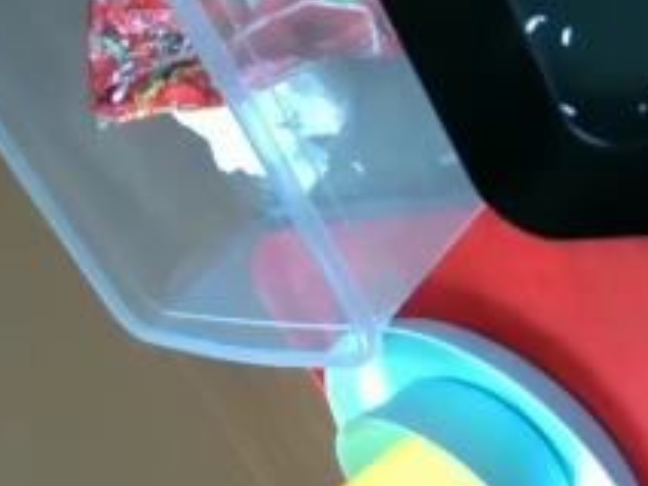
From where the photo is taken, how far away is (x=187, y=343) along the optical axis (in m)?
0.42

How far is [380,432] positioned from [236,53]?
0.24 metres

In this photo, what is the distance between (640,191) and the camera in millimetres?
323

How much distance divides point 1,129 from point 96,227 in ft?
0.19

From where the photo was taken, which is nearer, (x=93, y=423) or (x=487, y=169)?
(x=487, y=169)

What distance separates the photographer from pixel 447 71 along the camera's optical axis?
12.83 inches

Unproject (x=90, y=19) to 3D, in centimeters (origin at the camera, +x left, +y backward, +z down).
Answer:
(9.5, -40.0, -9.0)

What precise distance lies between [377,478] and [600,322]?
12.3 centimetres

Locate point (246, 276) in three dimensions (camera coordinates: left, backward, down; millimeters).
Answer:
(35, -437, 15)

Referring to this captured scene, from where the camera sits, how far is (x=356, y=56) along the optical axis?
0.36 metres

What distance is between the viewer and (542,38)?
1.097ft

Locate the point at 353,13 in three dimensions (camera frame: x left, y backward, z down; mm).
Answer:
(-9, -347, -77)

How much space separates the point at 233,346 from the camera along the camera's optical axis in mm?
385

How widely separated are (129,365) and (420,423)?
12.94 inches

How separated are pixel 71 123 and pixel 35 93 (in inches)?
0.82

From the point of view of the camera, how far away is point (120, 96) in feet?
1.30

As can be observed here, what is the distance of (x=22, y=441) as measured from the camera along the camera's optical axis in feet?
2.17

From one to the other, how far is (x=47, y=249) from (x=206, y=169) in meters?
0.25

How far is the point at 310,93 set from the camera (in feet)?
1.20
